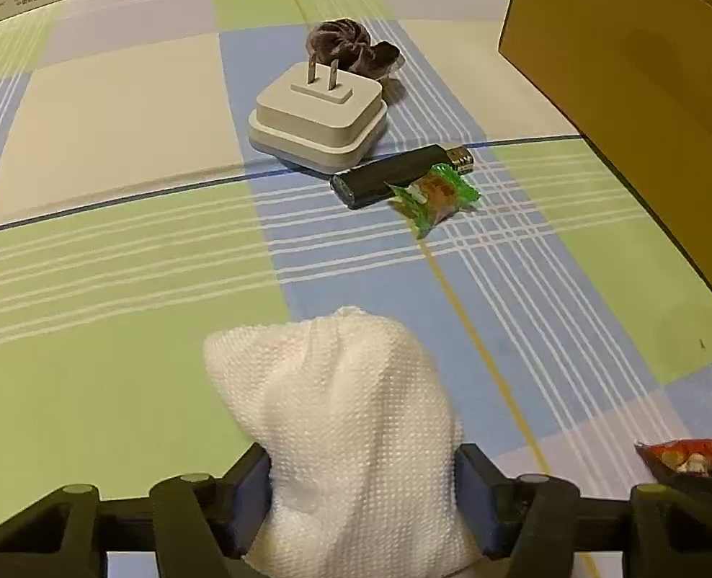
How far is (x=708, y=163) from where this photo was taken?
0.765ft

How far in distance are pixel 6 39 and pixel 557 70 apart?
44.5cm

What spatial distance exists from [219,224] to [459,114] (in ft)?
0.56

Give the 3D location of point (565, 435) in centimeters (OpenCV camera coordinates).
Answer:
(8.1, 5.6, 19.2)

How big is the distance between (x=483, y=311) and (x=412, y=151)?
0.10 m

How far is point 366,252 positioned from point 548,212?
0.11m

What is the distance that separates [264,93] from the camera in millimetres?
267

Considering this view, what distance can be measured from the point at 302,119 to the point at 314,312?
0.10 meters

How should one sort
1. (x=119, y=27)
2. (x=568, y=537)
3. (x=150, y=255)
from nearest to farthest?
(x=568, y=537)
(x=150, y=255)
(x=119, y=27)

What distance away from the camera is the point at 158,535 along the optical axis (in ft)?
0.26

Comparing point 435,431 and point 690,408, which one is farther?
point 690,408

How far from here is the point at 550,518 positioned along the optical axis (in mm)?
83

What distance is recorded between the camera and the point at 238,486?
0.11 m

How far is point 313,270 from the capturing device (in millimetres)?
233

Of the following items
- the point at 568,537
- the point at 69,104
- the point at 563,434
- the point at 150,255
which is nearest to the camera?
the point at 568,537

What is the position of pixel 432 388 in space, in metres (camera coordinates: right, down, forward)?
(0.020, 0.026, 0.136)

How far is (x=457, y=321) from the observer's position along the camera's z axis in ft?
0.73

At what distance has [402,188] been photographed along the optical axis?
0.25 metres

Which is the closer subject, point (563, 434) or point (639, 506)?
point (639, 506)

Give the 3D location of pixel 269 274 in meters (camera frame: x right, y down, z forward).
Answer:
(-0.037, -0.007, 0.229)

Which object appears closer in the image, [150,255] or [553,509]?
[553,509]

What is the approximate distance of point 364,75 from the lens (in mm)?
292

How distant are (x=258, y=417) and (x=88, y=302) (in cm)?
12.4
